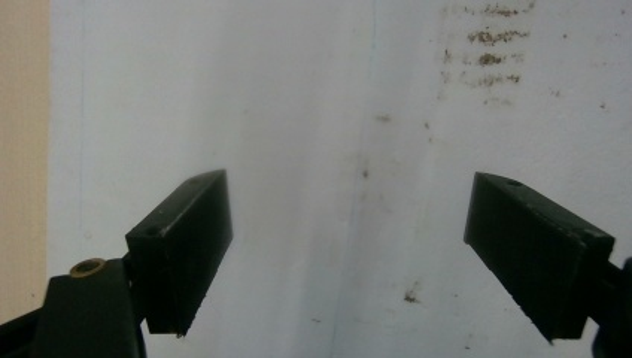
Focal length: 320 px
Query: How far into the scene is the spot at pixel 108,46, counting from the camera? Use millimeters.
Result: 196
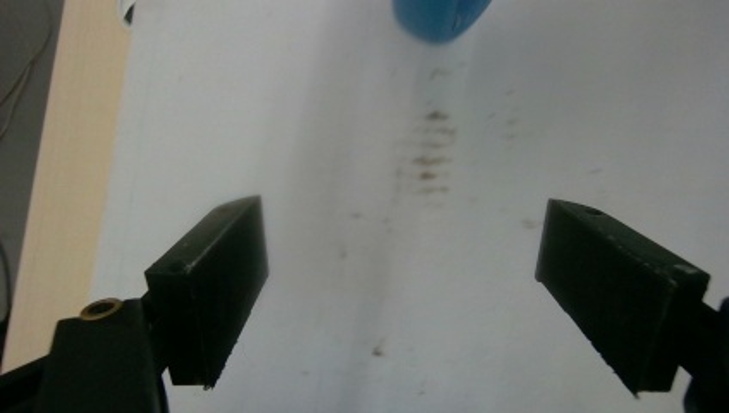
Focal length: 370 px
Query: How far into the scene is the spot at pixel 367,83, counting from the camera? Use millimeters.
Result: 285
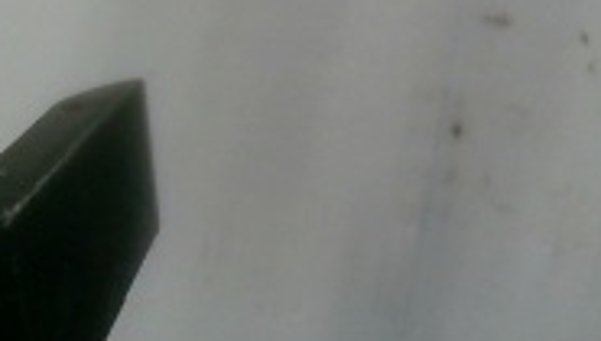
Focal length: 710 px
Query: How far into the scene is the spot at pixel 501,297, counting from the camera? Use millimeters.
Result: 193
